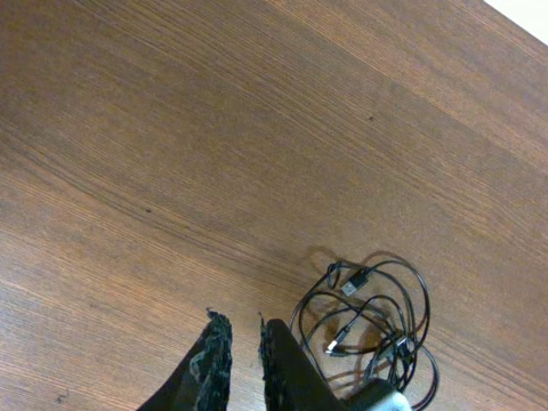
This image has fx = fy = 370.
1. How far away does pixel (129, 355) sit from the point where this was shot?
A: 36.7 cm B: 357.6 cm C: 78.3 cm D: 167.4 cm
A
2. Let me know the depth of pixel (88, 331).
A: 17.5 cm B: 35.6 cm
B
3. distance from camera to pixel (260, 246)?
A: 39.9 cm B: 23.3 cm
A
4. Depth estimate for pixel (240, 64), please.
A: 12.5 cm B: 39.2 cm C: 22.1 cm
B
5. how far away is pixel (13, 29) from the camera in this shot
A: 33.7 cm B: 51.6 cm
A
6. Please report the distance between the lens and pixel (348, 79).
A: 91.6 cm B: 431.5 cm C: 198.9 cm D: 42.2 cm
D
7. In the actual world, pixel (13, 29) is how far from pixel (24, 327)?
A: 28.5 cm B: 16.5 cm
A
